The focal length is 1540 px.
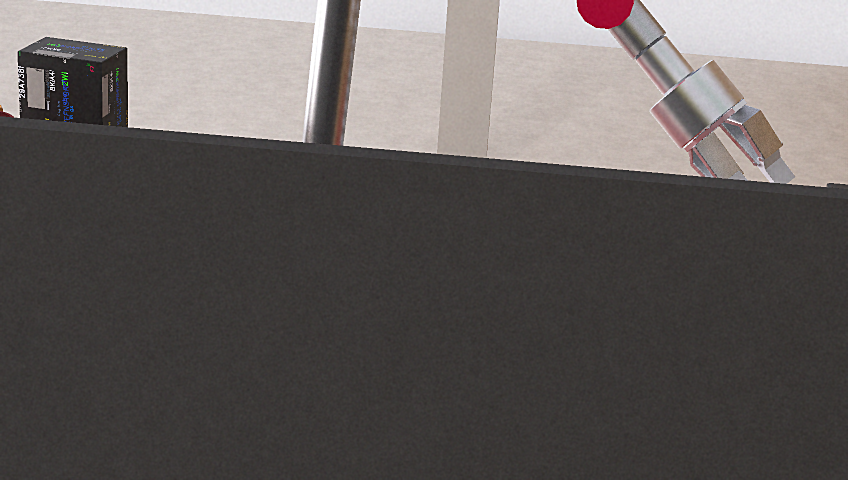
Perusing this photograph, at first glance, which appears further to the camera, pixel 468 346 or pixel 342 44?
pixel 342 44

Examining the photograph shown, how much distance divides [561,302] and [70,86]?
31.33 inches

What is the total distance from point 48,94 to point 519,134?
3431mm

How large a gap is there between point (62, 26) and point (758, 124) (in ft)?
15.57

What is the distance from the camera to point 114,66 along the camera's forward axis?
1676 mm

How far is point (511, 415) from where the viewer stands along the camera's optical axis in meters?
1.09

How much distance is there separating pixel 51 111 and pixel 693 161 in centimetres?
69.5

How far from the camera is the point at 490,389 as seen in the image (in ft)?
3.57

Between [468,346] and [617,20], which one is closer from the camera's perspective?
[468,346]

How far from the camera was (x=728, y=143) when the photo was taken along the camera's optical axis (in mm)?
5073

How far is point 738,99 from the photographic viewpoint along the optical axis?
1.55 meters

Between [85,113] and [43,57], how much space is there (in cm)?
7.4

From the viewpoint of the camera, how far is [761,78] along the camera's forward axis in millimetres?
5833

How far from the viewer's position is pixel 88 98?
166.1 cm

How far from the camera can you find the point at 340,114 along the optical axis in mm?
1612

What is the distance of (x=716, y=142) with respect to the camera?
1.62 metres

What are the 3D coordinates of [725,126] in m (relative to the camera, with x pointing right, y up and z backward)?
(0.301, 0.113, -1.539)

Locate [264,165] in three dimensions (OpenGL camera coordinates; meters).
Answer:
(-0.107, 0.050, -1.038)

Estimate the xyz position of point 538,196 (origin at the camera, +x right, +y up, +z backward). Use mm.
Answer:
(77, 29, -1031)

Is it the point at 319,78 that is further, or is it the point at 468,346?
the point at 319,78

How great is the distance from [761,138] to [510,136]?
348.7 centimetres
